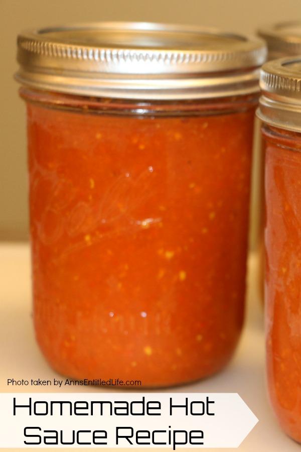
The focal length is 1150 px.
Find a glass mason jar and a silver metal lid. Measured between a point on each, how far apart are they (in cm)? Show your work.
Glass mason jar: pixel (139, 196), depth ≈ 41.5 cm
Silver metal lid: pixel (140, 60), depth ≈ 40.2 cm
Difference in the image plane ≈ 4.7 cm
Depth difference = 41.5 - 40.2 = 1.3 cm
Straight-line distance = √(difference in the image plane² + depth difference²) = √(4.7² + 1.3²) = 4.9 cm
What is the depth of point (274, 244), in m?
0.391
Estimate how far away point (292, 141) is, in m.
0.372
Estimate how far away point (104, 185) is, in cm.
41.5
